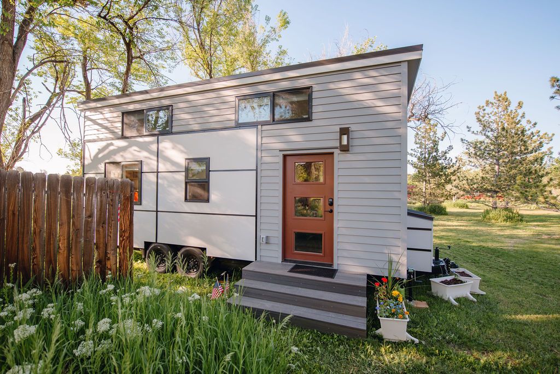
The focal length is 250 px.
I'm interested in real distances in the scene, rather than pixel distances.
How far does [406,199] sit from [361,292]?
140 centimetres

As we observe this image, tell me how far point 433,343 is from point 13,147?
38.8 ft

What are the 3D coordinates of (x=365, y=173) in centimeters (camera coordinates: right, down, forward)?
(128, -20, 366)

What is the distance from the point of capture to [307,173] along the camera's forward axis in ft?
13.3

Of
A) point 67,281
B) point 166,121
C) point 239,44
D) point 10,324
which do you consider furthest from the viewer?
point 239,44

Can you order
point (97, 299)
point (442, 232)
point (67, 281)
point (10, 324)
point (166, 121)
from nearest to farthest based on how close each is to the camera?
point (10, 324) < point (97, 299) < point (67, 281) < point (166, 121) < point (442, 232)

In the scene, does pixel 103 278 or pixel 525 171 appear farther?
pixel 525 171

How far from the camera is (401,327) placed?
2.70 meters

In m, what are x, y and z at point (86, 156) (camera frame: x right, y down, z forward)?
(-4.47, -0.70, 5.67)

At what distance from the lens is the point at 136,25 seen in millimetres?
8516

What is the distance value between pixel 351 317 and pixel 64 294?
2996 mm

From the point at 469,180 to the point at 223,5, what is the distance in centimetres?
1580

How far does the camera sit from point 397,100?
3.52m

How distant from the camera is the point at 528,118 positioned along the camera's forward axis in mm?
13336

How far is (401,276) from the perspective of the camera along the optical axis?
340cm

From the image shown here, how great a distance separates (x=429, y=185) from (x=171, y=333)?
17576 millimetres

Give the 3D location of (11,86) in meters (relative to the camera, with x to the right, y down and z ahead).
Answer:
(-6.77, -2.53, 6.19)

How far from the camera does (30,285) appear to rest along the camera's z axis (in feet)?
8.68

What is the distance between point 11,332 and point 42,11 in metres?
7.78

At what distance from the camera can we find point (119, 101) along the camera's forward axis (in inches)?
207

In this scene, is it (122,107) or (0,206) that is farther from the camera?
(122,107)

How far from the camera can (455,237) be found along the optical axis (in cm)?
857

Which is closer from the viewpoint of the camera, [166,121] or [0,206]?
[0,206]
